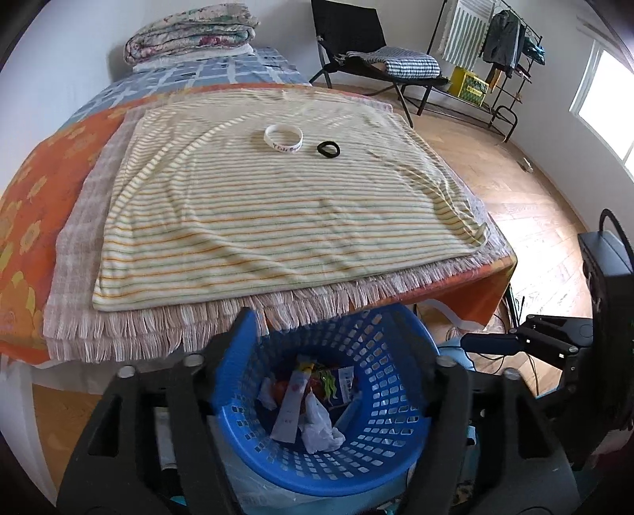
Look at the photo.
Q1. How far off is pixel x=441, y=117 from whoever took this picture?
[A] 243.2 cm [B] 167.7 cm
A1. [B] 167.7 cm

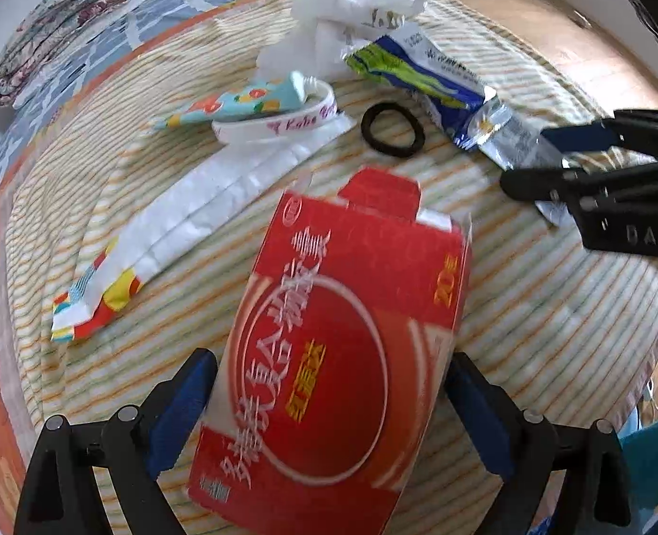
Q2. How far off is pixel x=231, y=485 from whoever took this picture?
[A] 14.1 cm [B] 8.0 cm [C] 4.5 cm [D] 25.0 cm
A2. [B] 8.0 cm

